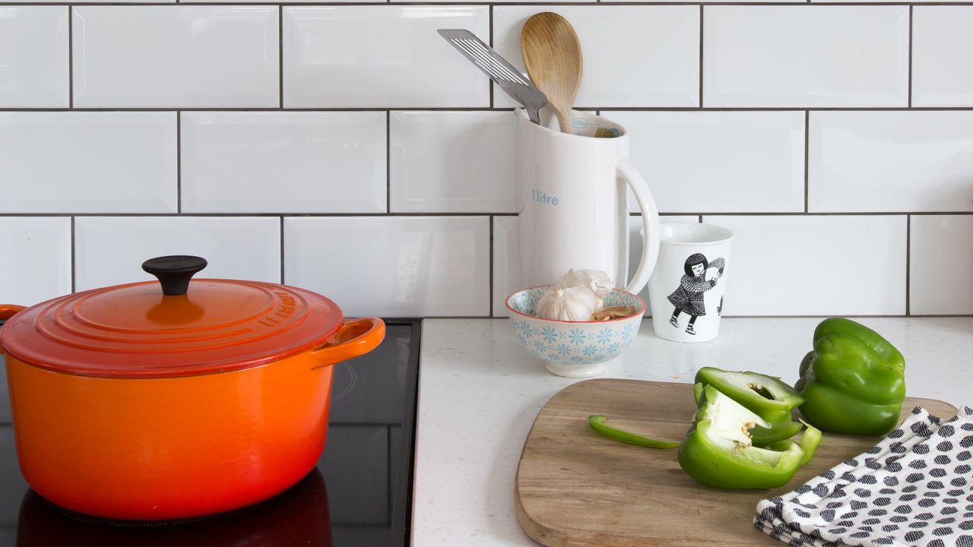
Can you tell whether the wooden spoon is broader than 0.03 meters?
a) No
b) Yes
b
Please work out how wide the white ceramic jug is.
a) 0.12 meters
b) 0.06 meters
a
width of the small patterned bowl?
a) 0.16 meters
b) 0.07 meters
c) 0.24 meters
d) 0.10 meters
d
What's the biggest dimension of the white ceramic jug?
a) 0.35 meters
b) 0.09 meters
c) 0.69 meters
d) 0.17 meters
d
